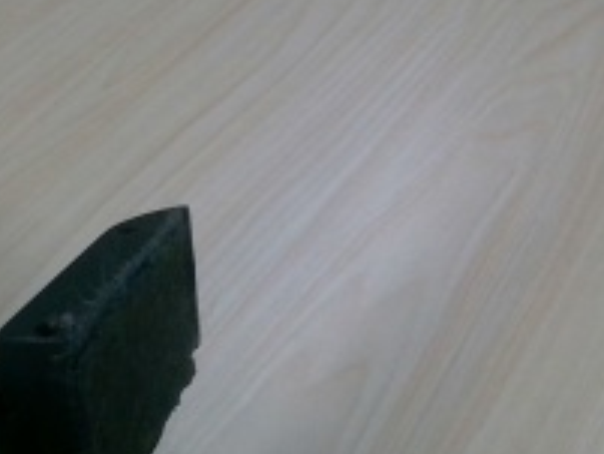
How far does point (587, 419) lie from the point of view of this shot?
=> 23 cm
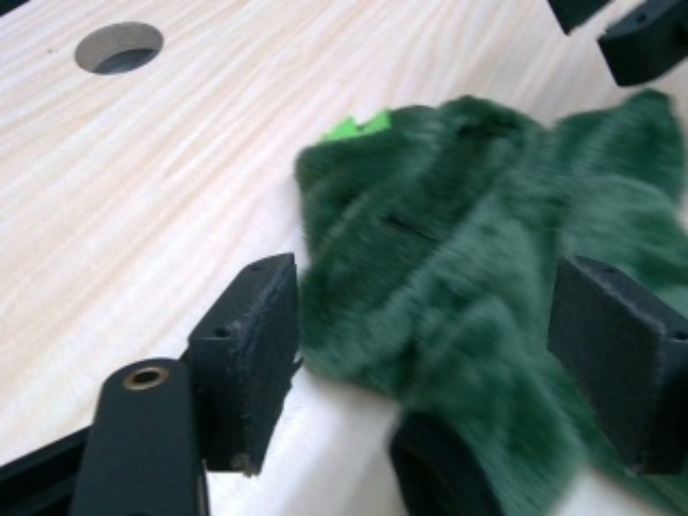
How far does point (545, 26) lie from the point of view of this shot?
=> 28 cm
